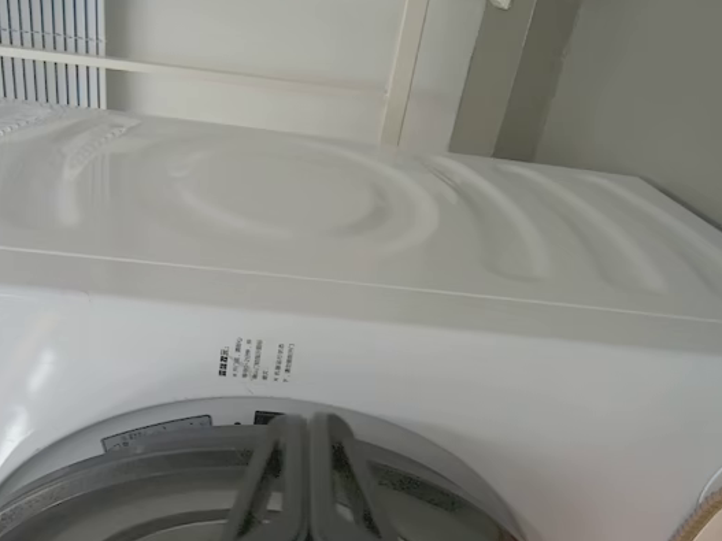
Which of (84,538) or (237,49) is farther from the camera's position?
(237,49)

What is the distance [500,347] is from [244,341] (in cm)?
16.0

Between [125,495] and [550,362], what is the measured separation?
0.281 metres

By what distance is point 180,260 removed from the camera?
42.2cm

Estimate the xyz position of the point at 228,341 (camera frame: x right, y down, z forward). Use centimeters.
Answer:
(-8.3, 4.5, 41.4)

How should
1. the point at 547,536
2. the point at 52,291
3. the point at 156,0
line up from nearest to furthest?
the point at 52,291 < the point at 547,536 < the point at 156,0

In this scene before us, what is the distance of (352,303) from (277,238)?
0.257 feet

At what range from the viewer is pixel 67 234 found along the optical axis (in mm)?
428

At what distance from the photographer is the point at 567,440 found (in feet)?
1.545

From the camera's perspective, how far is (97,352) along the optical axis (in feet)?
1.341

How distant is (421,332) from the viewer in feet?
1.385

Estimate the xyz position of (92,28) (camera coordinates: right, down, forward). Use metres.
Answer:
(-0.417, -0.376, 1.034)

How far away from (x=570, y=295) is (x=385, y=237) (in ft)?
0.429

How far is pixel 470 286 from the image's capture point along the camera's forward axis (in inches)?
17.98

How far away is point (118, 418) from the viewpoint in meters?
0.420

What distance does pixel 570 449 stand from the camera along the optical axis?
1.557 ft

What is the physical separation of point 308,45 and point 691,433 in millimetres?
871

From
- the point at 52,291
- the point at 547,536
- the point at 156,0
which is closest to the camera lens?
the point at 52,291

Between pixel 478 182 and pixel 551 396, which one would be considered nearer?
pixel 551 396

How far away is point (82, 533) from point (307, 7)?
916 mm

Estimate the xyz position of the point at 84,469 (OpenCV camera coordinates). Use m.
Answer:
(-0.168, 0.121, 0.387)

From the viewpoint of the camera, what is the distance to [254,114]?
1.136m

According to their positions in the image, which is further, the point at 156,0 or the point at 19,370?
the point at 156,0
